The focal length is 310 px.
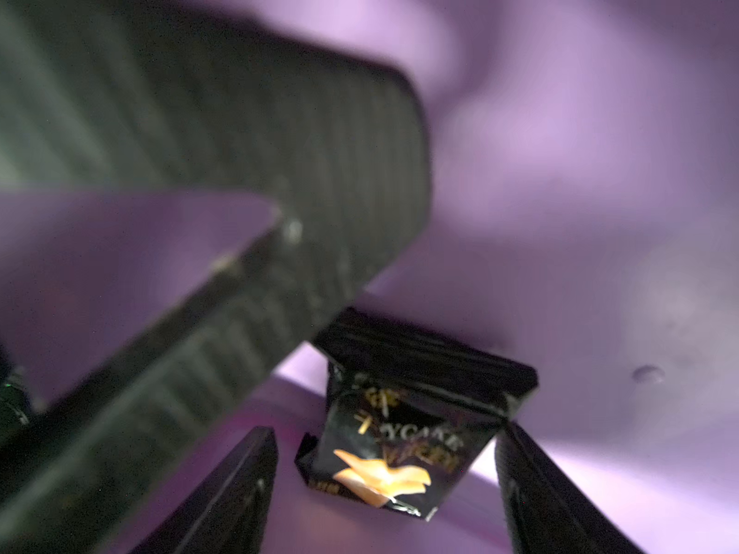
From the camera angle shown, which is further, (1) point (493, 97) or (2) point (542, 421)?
(2) point (542, 421)

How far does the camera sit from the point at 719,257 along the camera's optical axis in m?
0.063

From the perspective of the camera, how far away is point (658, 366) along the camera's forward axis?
0.268 feet

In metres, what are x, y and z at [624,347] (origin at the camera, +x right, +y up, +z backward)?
(0.067, -0.017, -0.081)

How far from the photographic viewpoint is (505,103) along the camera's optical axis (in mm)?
51

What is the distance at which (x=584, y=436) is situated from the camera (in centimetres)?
10.0

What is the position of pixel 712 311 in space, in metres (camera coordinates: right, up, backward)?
(0.078, -0.007, -0.070)

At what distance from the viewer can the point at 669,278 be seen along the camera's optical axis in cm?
6.7

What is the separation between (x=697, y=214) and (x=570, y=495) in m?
0.059

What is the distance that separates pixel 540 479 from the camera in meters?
0.073

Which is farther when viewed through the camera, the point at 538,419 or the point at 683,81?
the point at 538,419

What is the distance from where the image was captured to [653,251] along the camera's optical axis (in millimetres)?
65

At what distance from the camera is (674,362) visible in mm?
80

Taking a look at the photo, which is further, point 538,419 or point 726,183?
point 538,419

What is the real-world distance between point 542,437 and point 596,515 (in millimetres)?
44

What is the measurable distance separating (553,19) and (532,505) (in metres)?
0.094
